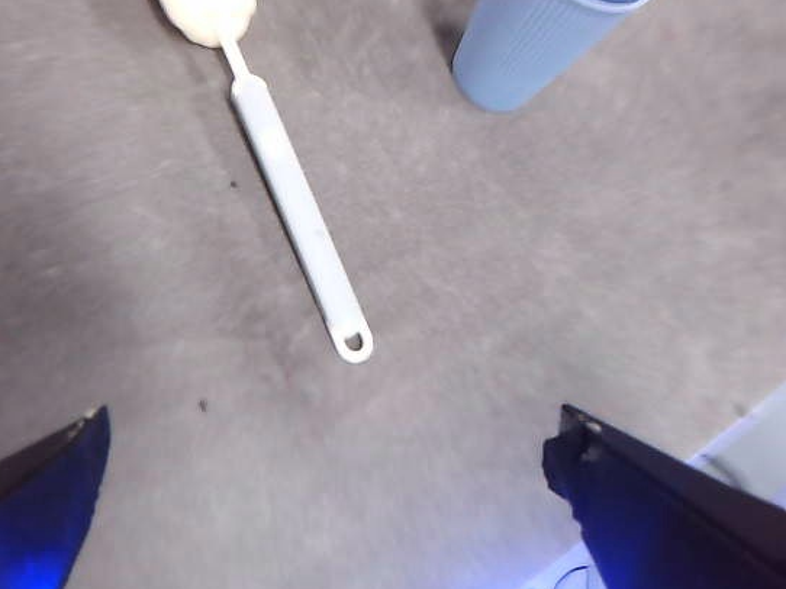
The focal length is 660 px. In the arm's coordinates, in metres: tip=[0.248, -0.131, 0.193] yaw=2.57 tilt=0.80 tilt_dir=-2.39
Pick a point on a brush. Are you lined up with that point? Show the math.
Brush: at (295, 209)
Spot straight below the gripper: (237, 519)
Gap right in the image ≈ 0.020 m
Gap up in the image ≈ 0.152 m
Image right, in the arm's axes = (cos(yaw), sin(yaw)) = (cos(2.57), sin(2.57)) = (-0.841, 0.541)
Image up, in the arm's axes = (-sin(yaw), cos(yaw)) = (-0.541, -0.841)
Move = gap right × image right + gap up × image up = 0.020 × (-0.841, 0.541) + 0.152 × (-0.541, -0.841) = (-0.099, -0.117) m
Target = tip + move = (0.248, -0.131) + (-0.099, -0.117) = (0.149, -0.248) m
Length of the move = √((-0.099)² + (-0.117)²) = 0.153 m
Lined up (within 0.02 m)? 0.153 ≥ 0.02, so no
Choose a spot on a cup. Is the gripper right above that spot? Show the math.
Cup: at (553, 21)
Spot straight below the gripper: (237, 519)
Gap right in the image ≈ 0.143 m
Gap up in the image ≈ 0.243 m
Image right, in the arm's axes = (cos(yaw), sin(yaw)) = (cos(2.57), sin(2.57)) = (-0.841, 0.541)
Image up, in the arm's axes = (-sin(yaw), cos(yaw)) = (-0.541, -0.841)
Move = gap right × image right + gap up × image up = 0.143 × (-0.841, 0.541) + 0.243 × (-0.541, -0.841) = (-0.252, -0.127) m
Target = tip + move = (0.248, -0.131) + (-0.252, -0.127) = (-0.004, -0.258) m
Length of the move = √((-0.252)² + (-0.127)²) = 0.282 m
Lined up (within 0.02 m)? 0.282 ≥ 0.02, so no
